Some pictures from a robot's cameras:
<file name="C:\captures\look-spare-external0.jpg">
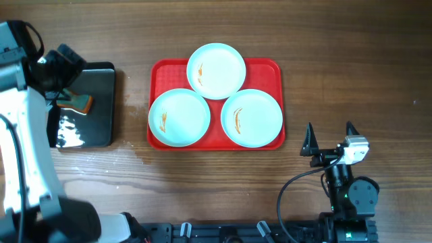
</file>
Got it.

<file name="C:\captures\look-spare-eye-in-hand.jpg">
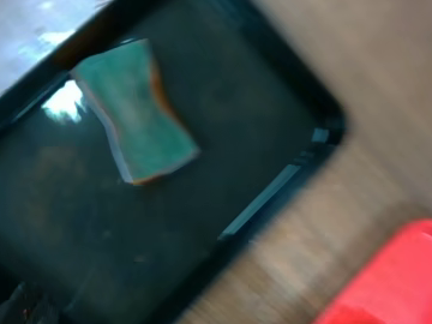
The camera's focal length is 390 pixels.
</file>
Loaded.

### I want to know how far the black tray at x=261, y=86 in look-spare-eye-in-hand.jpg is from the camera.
32.3 centimetres or so.

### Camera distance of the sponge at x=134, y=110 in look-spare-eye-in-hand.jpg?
Maybe 27.7 centimetres.

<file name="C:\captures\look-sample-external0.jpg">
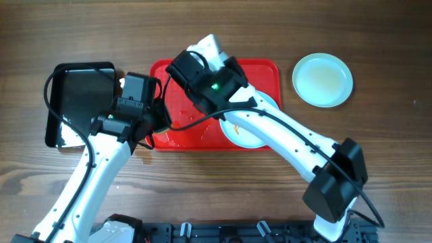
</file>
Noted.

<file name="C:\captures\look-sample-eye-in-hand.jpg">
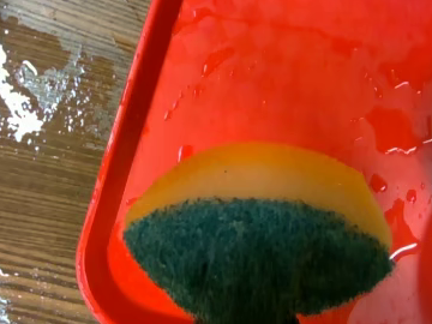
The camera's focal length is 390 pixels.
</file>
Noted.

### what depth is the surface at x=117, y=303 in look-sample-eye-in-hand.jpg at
The surface at x=117, y=303 in look-sample-eye-in-hand.jpg sits about 21.6 centimetres away.

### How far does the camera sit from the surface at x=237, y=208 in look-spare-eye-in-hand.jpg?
It's roughly 32.0 centimetres from the lens.

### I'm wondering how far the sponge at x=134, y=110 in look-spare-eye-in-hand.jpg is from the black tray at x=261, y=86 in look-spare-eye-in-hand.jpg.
Close to 10.7 centimetres.

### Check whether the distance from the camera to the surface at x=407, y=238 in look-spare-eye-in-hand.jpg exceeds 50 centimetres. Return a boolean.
false

